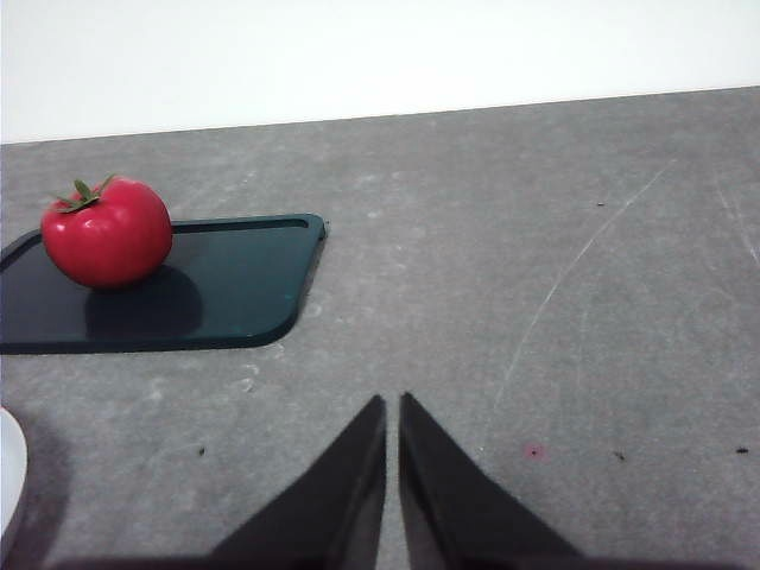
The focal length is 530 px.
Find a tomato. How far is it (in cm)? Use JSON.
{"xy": [108, 232], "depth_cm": 35.0}
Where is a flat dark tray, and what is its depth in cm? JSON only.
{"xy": [227, 286], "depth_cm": 37.8}
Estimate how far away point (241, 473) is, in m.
0.252
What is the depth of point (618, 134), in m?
0.564
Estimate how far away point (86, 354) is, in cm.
33.5
